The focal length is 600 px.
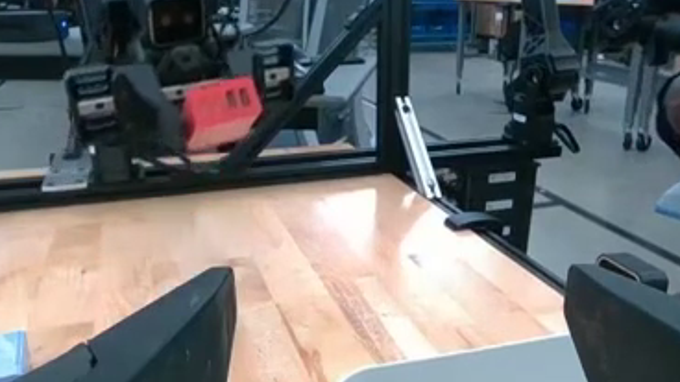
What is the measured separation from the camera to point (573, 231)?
2909 mm

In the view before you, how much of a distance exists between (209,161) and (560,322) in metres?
0.506

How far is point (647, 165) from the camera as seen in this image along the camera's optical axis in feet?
12.835

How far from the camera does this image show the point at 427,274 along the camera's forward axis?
1.805ft

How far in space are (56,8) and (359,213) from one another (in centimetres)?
84.3

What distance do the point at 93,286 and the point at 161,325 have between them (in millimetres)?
490

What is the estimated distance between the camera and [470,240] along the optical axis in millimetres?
625

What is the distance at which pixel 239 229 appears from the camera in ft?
2.137

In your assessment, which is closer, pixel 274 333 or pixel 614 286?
pixel 614 286

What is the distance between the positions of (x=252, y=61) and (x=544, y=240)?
2580mm

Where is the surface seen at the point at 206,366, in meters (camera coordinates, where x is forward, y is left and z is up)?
(0.090, 0.020, -0.026)

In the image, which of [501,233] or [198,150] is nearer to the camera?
[198,150]

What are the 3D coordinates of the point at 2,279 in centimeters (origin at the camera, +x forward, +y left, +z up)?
(53.6, 30.3, -8.0)

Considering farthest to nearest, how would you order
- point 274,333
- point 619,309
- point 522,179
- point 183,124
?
point 522,179
point 274,333
point 183,124
point 619,309

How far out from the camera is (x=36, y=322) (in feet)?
1.549

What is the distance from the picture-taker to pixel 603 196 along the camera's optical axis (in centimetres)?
337.9

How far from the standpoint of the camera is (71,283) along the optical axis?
533 millimetres

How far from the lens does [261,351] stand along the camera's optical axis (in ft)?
1.422

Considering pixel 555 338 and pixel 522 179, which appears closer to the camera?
pixel 555 338

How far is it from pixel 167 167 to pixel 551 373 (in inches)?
23.02

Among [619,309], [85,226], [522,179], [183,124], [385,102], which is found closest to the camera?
[619,309]

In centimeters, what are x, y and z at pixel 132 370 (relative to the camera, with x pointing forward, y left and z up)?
(6.8, 2.4, -2.0)

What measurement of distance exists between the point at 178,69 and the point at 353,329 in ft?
0.808
